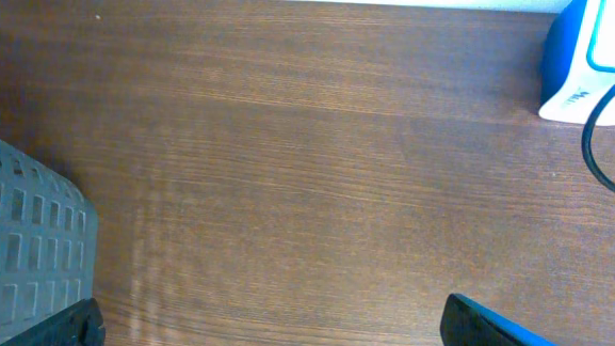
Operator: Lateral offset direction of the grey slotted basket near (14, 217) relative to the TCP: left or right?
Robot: Left.
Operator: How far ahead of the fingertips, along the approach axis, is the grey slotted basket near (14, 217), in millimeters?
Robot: Estimated 153 mm.
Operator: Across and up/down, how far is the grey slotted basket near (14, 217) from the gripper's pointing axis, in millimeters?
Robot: Move 197 mm left and 58 mm down.
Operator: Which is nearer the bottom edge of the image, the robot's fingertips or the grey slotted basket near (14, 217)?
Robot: The robot's fingertips are closer to the bottom edge than the grey slotted basket near (14, 217).
